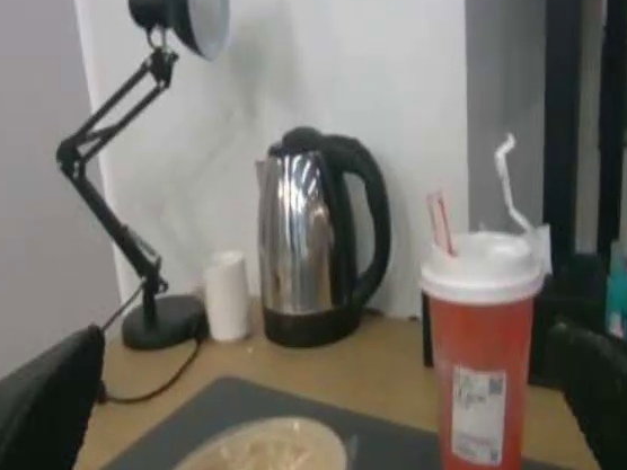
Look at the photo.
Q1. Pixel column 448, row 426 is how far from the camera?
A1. 0.432 metres

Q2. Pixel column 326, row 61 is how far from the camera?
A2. 0.850 metres

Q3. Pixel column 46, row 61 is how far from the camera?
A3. 1.127 metres

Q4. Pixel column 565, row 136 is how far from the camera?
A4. 0.789 metres

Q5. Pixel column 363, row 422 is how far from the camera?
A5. 0.627 metres

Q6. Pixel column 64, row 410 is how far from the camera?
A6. 0.100 metres

